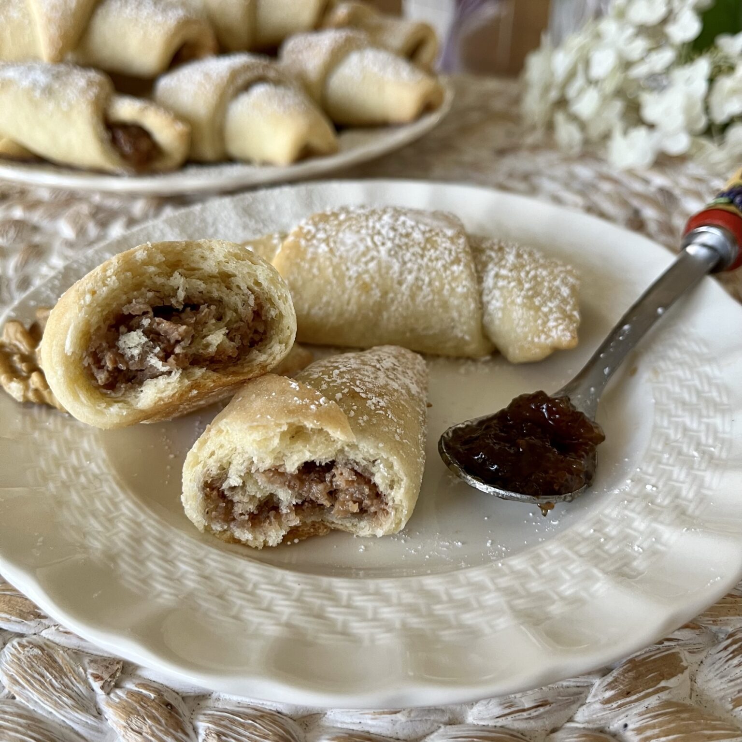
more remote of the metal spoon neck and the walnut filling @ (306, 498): The metal spoon neck
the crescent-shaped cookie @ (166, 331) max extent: 2 inches
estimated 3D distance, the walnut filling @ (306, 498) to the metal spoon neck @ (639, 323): 4 inches
